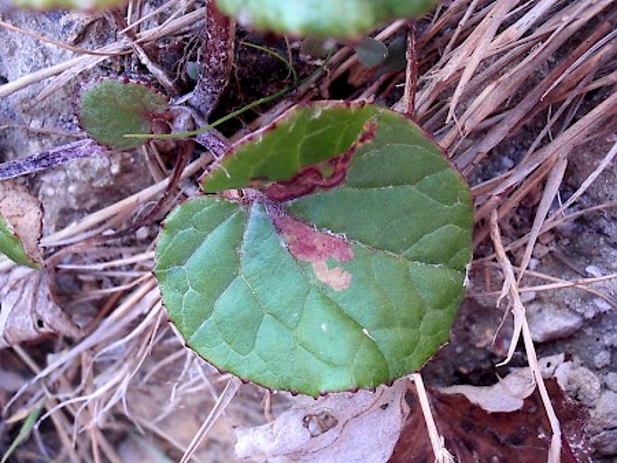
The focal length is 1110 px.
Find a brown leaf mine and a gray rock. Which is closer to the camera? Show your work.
Brown leaf mine: pixel (316, 249), depth ≈ 17.3 cm
Gray rock: pixel (553, 322), depth ≈ 19.6 cm
Comparison: 17.3 < 19.6
Closer: brown leaf mine
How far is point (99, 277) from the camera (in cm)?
22.1
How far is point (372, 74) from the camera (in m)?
0.20
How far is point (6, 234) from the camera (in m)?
0.18
